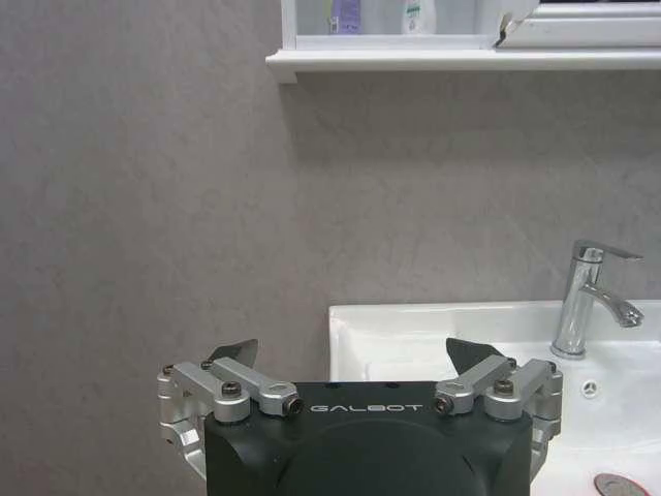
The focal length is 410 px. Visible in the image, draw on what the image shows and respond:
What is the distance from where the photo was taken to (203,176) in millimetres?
662

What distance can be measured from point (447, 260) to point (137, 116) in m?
0.561

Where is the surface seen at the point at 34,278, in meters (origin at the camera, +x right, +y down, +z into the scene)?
(-0.519, 0.044, 0.699)

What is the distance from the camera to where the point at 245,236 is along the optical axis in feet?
2.249

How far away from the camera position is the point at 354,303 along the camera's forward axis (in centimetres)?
71.5

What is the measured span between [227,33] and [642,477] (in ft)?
2.920

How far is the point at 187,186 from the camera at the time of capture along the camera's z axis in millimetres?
665

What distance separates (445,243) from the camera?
69.3 cm

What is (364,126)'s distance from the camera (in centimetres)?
64.6

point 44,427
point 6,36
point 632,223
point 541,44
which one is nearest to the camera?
point 541,44

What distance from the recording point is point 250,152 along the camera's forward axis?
65.4 centimetres

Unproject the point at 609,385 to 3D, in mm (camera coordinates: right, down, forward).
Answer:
(426, 204, 619)

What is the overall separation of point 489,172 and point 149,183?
0.559 m

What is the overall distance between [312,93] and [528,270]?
0.473 meters

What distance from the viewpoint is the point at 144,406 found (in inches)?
29.92

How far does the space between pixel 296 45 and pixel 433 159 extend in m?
0.275

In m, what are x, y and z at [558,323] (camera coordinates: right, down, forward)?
(0.375, 0.118, 0.671)

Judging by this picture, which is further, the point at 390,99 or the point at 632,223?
the point at 632,223

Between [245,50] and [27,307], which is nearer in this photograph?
[245,50]

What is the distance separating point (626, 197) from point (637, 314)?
24.7 cm

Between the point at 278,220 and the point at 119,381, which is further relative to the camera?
the point at 119,381

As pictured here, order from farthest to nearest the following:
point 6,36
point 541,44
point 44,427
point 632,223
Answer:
point 44,427 → point 632,223 → point 6,36 → point 541,44

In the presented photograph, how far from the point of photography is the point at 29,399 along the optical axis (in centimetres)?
75.3
